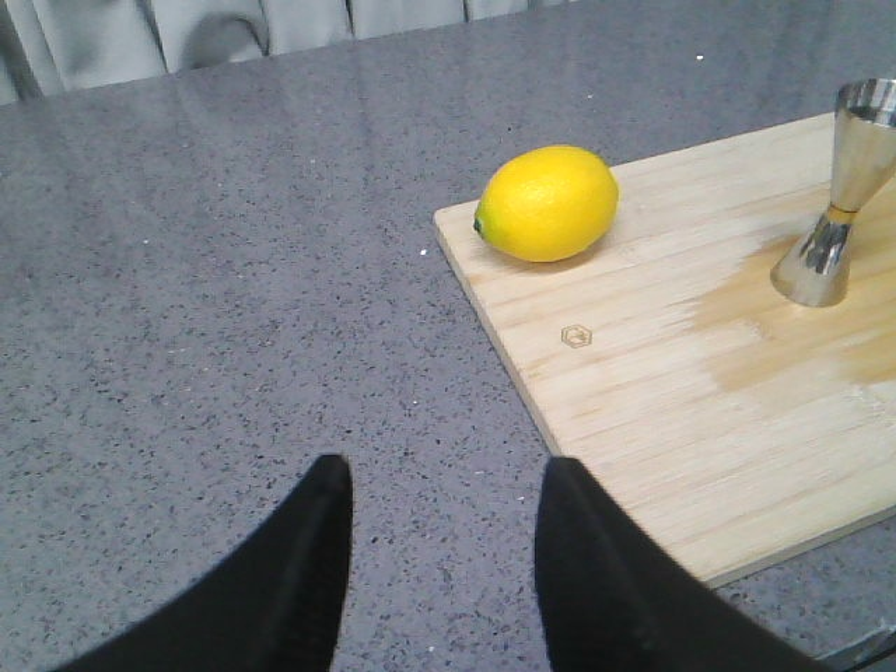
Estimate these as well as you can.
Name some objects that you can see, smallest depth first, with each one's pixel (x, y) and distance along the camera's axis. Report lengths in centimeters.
wooden cutting board: [745, 427], 33.8 cm
yellow lemon: [549, 203], 38.3 cm
silver metal jigger: [815, 270], 38.6 cm

